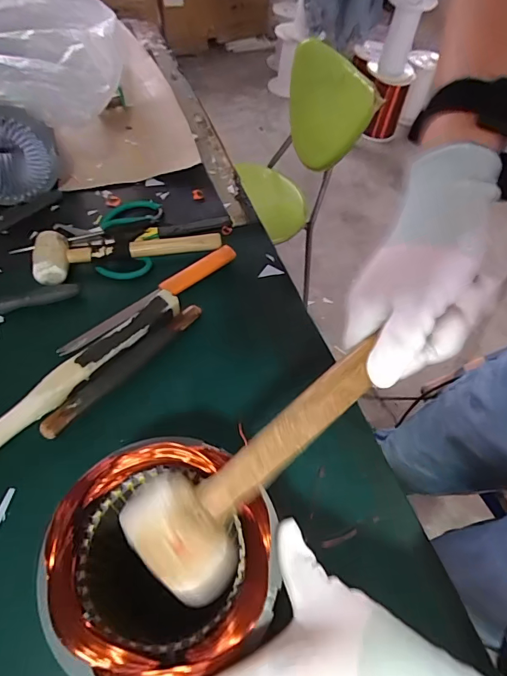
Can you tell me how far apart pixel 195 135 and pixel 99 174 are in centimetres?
21.0

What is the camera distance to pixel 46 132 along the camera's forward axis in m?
0.63

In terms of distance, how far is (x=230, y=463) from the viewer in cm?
24.9

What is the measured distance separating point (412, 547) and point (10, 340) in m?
0.53

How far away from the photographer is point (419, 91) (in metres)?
2.37

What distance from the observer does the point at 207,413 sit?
482mm

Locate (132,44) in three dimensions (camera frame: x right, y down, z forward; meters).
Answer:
(-0.299, -0.724, 1.032)

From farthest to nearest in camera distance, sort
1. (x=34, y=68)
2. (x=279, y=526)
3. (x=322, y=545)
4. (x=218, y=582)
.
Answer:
1. (x=34, y=68)
2. (x=322, y=545)
3. (x=279, y=526)
4. (x=218, y=582)

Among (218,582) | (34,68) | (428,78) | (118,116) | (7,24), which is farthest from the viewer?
(428,78)

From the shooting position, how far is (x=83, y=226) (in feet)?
2.19

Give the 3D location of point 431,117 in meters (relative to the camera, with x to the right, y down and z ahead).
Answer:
(0.111, -0.137, 0.262)

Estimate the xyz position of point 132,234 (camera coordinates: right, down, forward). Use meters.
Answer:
(-0.187, -0.159, 0.643)

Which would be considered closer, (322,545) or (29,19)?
(322,545)

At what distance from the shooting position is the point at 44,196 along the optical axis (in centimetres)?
69.5

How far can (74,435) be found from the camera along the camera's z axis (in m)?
0.46

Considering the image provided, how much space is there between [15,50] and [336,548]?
82.2cm

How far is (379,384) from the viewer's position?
251 millimetres

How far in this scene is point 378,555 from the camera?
41.4cm

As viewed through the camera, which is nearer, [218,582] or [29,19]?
[218,582]

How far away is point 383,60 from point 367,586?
268.1 cm

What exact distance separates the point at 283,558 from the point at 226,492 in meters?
0.07

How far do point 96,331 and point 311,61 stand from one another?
94.5 centimetres

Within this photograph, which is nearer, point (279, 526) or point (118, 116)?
point (279, 526)
